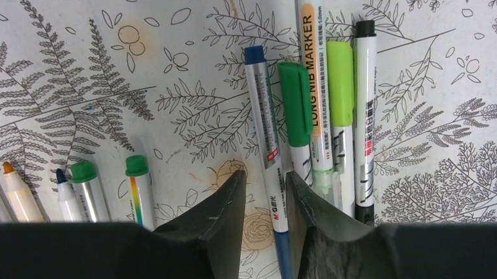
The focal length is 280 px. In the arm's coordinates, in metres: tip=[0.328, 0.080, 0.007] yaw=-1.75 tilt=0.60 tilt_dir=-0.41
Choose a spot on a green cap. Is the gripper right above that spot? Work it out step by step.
Green cap: at (293, 72)
Going straight down, the gripper lands at: (265, 177)
Error right in the picture ≈ 0.014 m
Error up in the picture ≈ 0.054 m
Picture right, in the arm's axes = (cos(yaw), sin(yaw)) = (cos(-1.75), sin(-1.75)) = (-0.178, -0.984)
Picture up, in the arm's axes = (-sin(yaw), cos(yaw)) = (0.984, -0.178)
Move = error right × picture right + error up × picture up = 0.014 × (-0.178, -0.984) + 0.054 × (0.984, -0.178) = (0.051, -0.023) m
Target = tip + move = (0.328, 0.080) + (0.051, -0.023) = (0.379, 0.057) m
Length of the move = √(0.051² + (-0.023)²) = 0.056 m
Lined up (within 0.02 m)? 0.056 ≥ 0.02, so no
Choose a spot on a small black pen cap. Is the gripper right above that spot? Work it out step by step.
Small black pen cap: at (364, 26)
Going straight down, the gripper lands at: (265, 177)
Error right in the picture ≈ 0.048 m
Error up in the picture ≈ 0.075 m
Picture right, in the arm's axes = (cos(yaw), sin(yaw)) = (cos(-1.75), sin(-1.75)) = (-0.178, -0.984)
Picture up, in the arm's axes = (-sin(yaw), cos(yaw)) = (0.984, -0.178)
Move = error right × picture right + error up × picture up = 0.048 × (-0.178, -0.984) + 0.075 × (0.984, -0.178) = (0.065, -0.061) m
Target = tip + move = (0.328, 0.080) + (0.065, -0.061) = (0.393, 0.019) m
Length of the move = √(0.065² + (-0.061)²) = 0.089 m
Lined up (within 0.02 m)? 0.089 ≥ 0.02, so no
